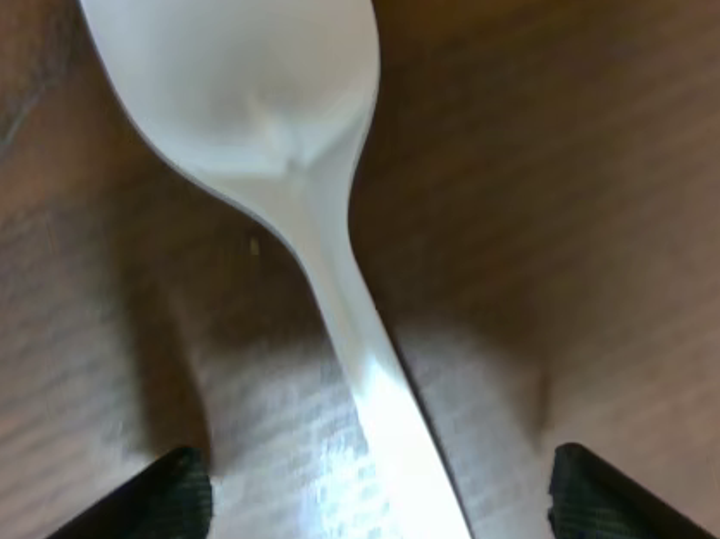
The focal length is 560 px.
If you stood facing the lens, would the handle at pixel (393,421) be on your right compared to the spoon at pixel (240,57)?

no

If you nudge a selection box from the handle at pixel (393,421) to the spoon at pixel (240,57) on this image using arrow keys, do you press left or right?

left

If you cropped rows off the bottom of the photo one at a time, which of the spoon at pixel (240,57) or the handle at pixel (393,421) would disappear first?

the handle

